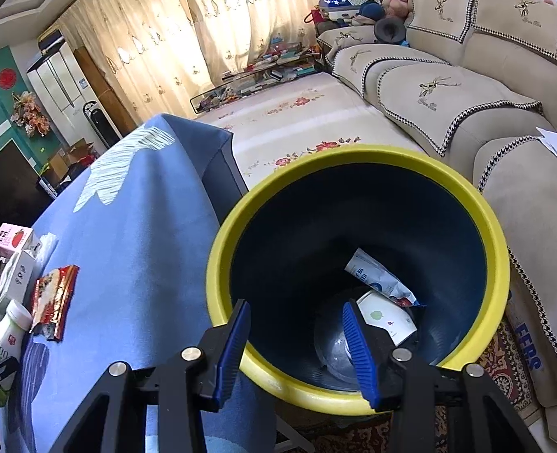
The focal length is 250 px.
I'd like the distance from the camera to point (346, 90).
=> 153.5 cm
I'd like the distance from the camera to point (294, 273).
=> 29.2 cm
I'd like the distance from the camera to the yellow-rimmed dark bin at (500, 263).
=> 11.8 cm
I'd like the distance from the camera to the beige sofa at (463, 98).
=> 58.8 cm
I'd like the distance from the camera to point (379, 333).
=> 8.4 cm
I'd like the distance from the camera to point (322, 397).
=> 11.2 cm
